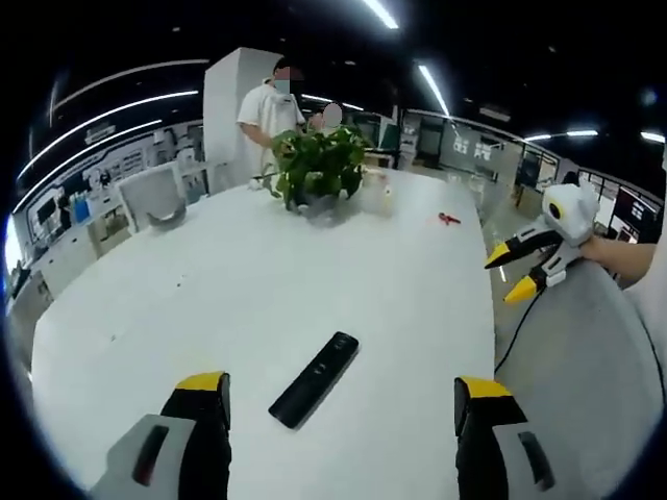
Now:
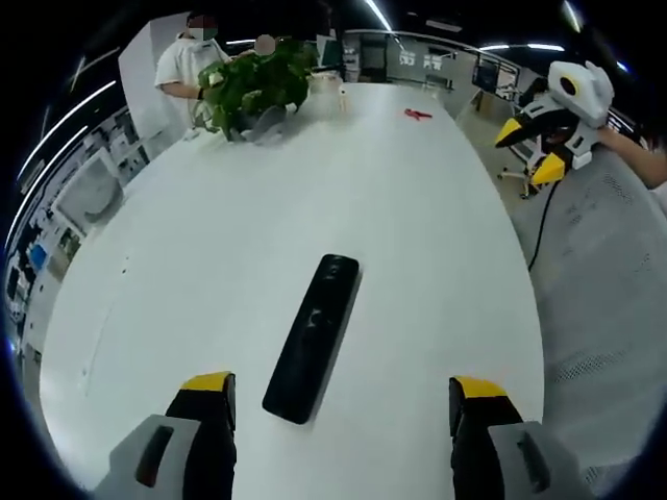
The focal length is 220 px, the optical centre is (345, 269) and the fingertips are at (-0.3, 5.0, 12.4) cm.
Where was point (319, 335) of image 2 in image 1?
[318, 382]
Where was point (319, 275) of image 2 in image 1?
[330, 344]
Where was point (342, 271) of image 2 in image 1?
[346, 345]
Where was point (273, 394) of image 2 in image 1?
[278, 406]
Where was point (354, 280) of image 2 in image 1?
[352, 353]
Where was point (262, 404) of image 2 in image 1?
[268, 410]
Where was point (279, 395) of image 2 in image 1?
[282, 407]
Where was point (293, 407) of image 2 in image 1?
[289, 417]
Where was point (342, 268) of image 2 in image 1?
[346, 343]
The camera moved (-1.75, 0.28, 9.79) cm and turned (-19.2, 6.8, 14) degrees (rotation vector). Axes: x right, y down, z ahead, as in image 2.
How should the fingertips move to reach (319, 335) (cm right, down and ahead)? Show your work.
Match in image 1: (318, 382)
Lens distortion: too large to triangulate
Estimated depth: about 16.4 cm
Right of the camera: about -2.0 cm
Down from the camera: about 5.1 cm
Offset = (right, down, depth) - fingertips = (-2.0, 5.1, 16.4) - (-0.3, 5.0, 12.4) = (-1.7, 0.1, 4.0) cm
Between the fingers? no
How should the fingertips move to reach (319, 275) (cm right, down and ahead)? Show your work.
Match in image 1: (330, 344)
Lens distortion: small
With the camera's turn undone = (330, 344) rotated by (19.2, -6.8, -14) degrees = (314, 273)
Parallax in x = 314 - 319 = -5 px, too small to triangulate
Estimated depth: about 19.6 cm
Right of the camera = (x - centre x) * depth / focal length = (319 - 345) * 19.6 / 220 = -2.3 cm
Down from the camera = (y - centre y) * depth / focal length = (275 - 269) * 19.6 / 220 = 0.5 cm
Offset = (right, down, depth) - fingertips = (-2.3, 0.5, 19.6) - (-0.3, 5.0, 12.4) = (-2.0, -4.5, 7.2) cm
Between the fingers? no
